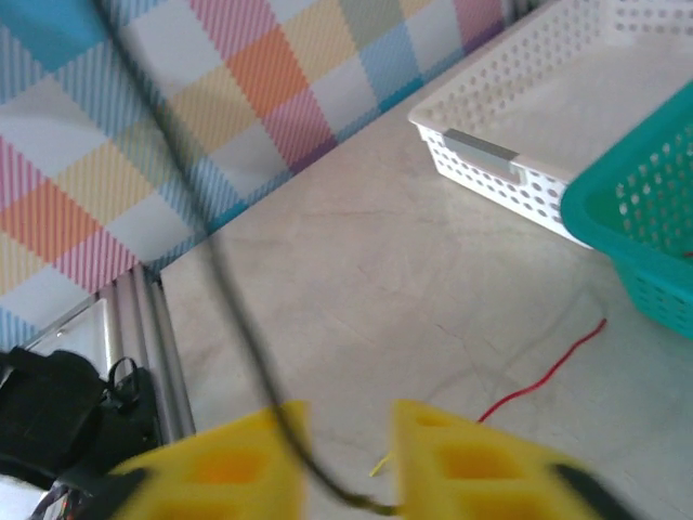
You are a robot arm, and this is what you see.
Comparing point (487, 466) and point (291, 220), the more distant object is point (291, 220).
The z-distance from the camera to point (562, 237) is thirty-six centimetres.
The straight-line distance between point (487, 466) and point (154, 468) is five centimetres.
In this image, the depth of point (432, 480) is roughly six centimetres.
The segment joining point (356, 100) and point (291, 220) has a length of twenty-four centimetres.
